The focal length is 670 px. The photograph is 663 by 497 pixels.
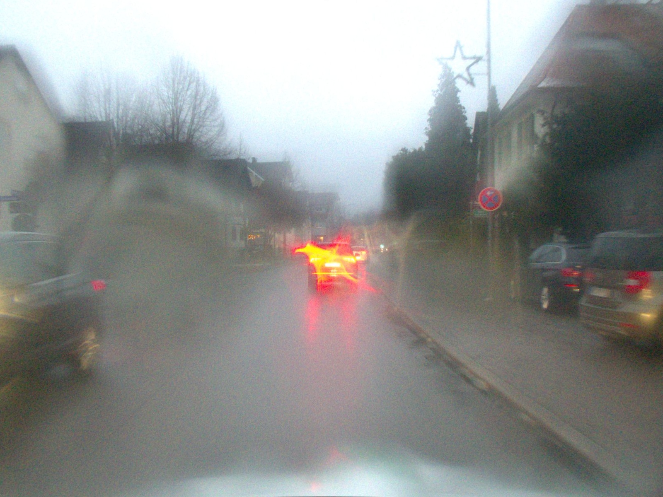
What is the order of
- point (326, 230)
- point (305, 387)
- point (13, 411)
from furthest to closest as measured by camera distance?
point (326, 230)
point (305, 387)
point (13, 411)

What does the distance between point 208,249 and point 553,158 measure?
5637cm

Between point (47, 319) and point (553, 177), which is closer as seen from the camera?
point (47, 319)

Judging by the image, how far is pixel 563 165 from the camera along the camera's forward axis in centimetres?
1861

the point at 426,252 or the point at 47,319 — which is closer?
the point at 47,319

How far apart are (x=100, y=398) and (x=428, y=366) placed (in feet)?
14.2

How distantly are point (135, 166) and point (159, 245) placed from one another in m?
20.1

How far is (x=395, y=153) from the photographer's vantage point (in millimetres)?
43524

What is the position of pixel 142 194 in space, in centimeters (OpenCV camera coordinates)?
(-829, -226, 2922)

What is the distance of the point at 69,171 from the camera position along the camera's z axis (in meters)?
25.6

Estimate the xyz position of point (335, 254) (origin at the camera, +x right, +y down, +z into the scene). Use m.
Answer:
(0.13, 0.19, 23.16)

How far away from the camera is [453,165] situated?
132 feet

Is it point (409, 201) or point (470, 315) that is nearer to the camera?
point (470, 315)

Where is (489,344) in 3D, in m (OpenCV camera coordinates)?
(2.44, 1.41, 10.34)

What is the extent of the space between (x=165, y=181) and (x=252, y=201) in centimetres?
2704

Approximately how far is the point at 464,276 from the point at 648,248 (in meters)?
18.6

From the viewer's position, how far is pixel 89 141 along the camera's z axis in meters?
25.9

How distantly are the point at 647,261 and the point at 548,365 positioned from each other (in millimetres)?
1745

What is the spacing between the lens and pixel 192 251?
58.5 meters

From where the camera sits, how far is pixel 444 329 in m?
12.1

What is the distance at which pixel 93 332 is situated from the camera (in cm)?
799

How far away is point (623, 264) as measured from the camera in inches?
342

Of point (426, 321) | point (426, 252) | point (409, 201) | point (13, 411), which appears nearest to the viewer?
point (13, 411)
